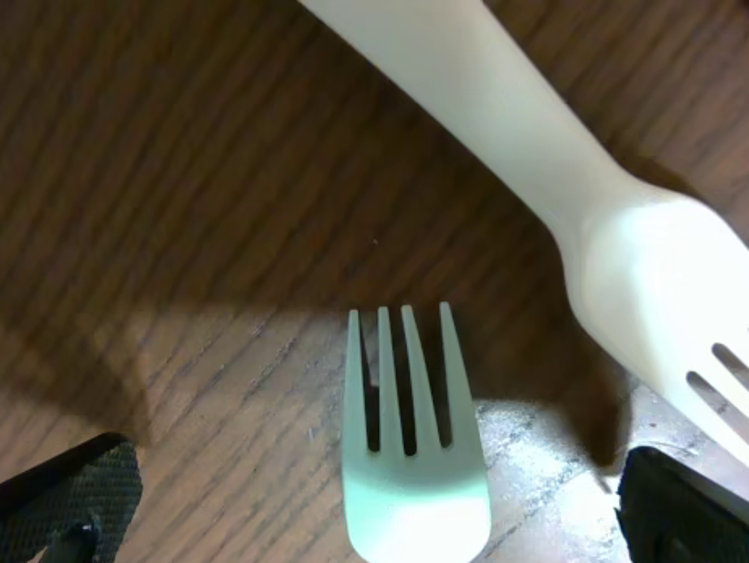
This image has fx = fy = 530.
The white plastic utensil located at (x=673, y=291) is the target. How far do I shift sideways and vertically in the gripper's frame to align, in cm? right 5 centimetres, up 4 centimetres
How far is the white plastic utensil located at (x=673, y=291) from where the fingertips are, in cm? 6 centimetres
